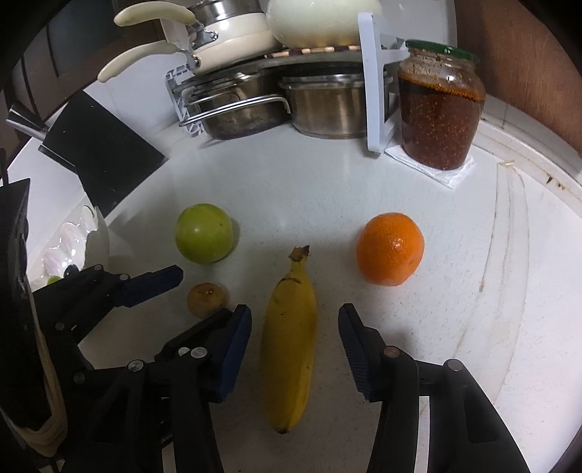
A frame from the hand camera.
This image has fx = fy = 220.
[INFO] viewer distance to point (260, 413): 105 millimetres
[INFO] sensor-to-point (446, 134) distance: 166 millimetres
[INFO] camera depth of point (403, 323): 124 millimetres
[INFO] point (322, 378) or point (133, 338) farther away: Point (133, 338)
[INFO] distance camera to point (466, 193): 181 millimetres
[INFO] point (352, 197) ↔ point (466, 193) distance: 131 millimetres
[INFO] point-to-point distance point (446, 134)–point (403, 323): 190 millimetres
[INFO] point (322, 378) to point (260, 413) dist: 43 millimetres
